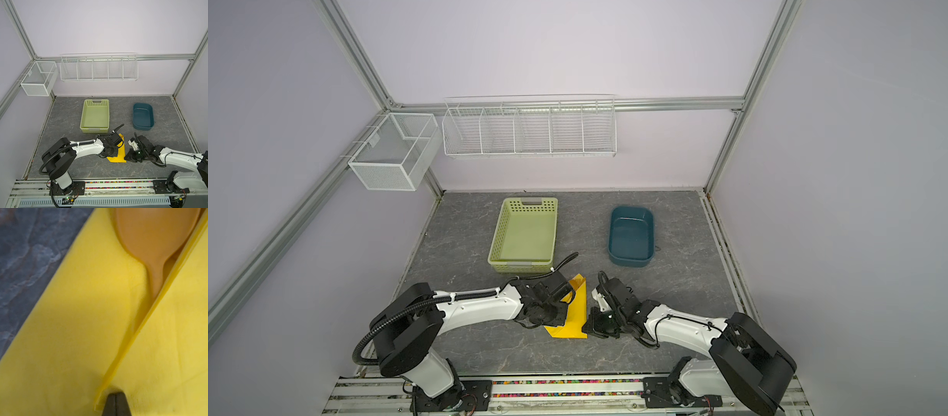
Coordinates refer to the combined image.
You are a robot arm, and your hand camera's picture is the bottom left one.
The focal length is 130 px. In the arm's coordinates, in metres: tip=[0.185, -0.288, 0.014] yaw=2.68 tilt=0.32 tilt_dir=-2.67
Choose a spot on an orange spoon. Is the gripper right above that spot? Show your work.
Orange spoon: at (153, 234)
Where the gripper would land: (112, 402)
Gap right in the picture ≈ 0.022 m
Gap up in the picture ≈ 0.099 m
Picture right, in the arm's axes = (cos(yaw), sin(yaw)) = (cos(2.68), sin(2.68)) = (-0.895, 0.445)
Picture up, in the arm's axes = (-sin(yaw), cos(yaw)) = (-0.445, -0.895)
Move = gap right × picture right + gap up × picture up = 0.022 × (-0.895, 0.445) + 0.099 × (-0.445, -0.895) = (-0.064, -0.079) m
New position = tip + move = (0.185, -0.288) + (-0.064, -0.079) = (0.121, -0.367) m
Distance to move = √((-0.064)² + (-0.079)²) = 0.102 m
Lined up (within 0.02 m)? 0.102 ≥ 0.02, so no
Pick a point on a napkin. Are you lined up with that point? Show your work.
Napkin: at (64, 342)
Where the gripper would land: (112, 402)
Gap right in the picture ≈ -0.029 m
Gap up in the picture ≈ 0.044 m
Picture right, in the arm's axes = (cos(yaw), sin(yaw)) = (cos(2.68), sin(2.68)) = (-0.895, 0.445)
Picture up, in the arm's axes = (-sin(yaw), cos(yaw)) = (-0.445, -0.895)
Move = gap right × picture right + gap up × picture up = -0.029 × (-0.895, 0.445) + 0.044 × (-0.445, -0.895) = (0.006, -0.052) m
New position = tip + move = (0.185, -0.288) + (0.006, -0.052) = (0.191, -0.340) m
Distance to move = √(0.006² + (-0.052)²) = 0.052 m
Lined up (within 0.02 m)? 0.052 ≥ 0.02, so no
